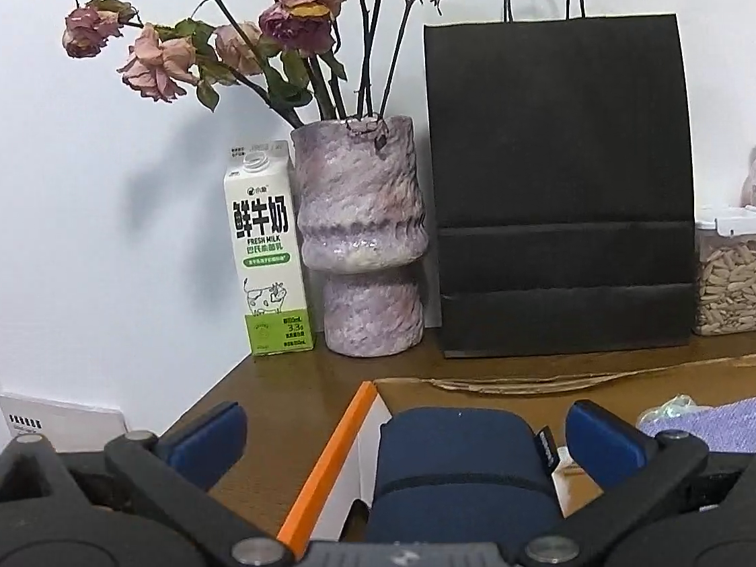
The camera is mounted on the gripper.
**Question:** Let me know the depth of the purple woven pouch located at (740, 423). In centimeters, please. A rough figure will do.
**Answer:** I'd say 21 cm.

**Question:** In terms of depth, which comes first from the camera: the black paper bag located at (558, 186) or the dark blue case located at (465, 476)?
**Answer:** The dark blue case is the nearer one.

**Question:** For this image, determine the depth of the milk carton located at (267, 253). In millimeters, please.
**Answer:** Roughly 538 mm from the viewpoint.

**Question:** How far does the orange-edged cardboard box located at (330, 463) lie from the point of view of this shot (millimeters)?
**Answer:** That's 215 mm.

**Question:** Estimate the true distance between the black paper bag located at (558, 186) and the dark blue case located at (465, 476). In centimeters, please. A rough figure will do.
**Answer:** Roughly 35 cm in a straight line.

